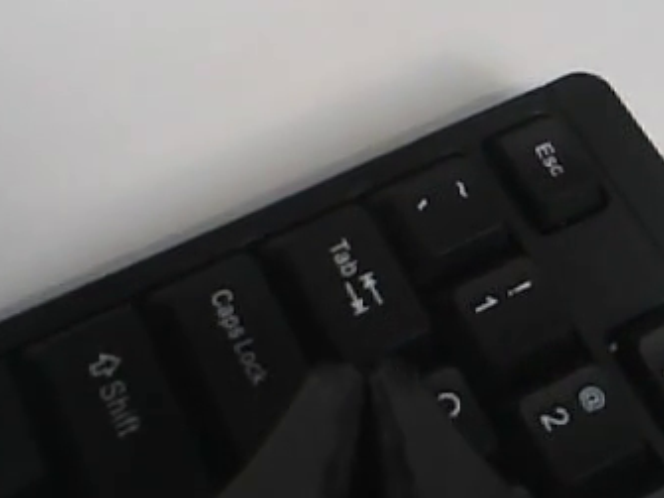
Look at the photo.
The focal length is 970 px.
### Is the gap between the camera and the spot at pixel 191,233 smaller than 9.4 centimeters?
No.

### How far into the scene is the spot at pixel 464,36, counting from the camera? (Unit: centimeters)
19.3 centimeters.

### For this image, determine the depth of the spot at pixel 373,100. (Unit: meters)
0.185 meters.

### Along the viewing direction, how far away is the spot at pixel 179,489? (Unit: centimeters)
13.3 centimeters.

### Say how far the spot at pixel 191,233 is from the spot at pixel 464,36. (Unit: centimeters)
6.8 centimeters.

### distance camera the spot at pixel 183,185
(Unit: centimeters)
17.5 centimeters.

